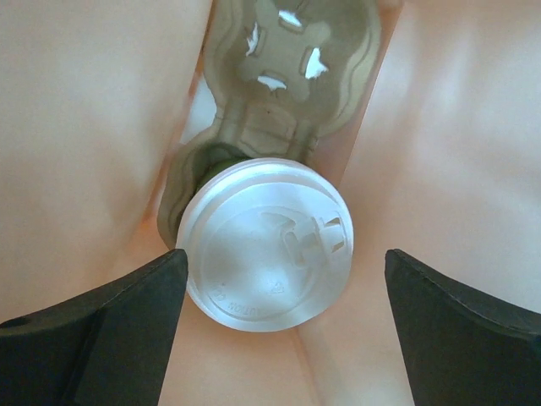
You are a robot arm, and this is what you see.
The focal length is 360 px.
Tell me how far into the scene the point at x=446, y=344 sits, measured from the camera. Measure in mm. 89
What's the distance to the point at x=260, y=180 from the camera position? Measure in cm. 15.6
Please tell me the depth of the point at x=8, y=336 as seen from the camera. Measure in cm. 5.8
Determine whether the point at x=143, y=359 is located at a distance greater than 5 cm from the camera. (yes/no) yes
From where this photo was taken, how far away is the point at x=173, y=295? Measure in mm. 133
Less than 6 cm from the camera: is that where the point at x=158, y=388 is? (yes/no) no
